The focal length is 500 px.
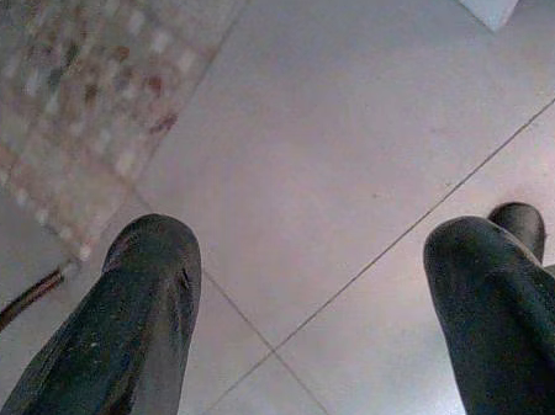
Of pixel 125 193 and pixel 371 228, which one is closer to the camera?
pixel 371 228

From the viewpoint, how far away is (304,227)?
65.9 centimetres

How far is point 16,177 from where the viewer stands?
806 millimetres

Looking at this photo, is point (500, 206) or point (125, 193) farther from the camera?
point (125, 193)

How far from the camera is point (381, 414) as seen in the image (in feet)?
2.094

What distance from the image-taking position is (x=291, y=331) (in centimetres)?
67.0

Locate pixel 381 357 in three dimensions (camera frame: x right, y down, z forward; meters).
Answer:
(0.134, 0.194, 0.635)

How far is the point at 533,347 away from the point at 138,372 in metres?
0.050

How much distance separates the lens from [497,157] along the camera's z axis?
583 millimetres

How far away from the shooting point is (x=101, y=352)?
0.198ft

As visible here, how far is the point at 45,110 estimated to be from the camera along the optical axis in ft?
2.572

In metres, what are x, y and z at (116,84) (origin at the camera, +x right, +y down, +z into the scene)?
(-0.238, -0.182, 0.743)

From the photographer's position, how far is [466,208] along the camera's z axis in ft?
1.954

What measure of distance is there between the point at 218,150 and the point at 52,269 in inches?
13.31

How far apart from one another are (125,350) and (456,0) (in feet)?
2.088

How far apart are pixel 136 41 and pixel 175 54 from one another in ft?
0.226

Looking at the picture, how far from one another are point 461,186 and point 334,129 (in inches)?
6.77

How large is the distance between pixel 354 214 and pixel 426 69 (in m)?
0.197

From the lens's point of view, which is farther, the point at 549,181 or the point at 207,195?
the point at 207,195

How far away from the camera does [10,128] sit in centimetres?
80.7

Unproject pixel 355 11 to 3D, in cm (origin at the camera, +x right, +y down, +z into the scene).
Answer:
(9.9, -24.7, 63.2)
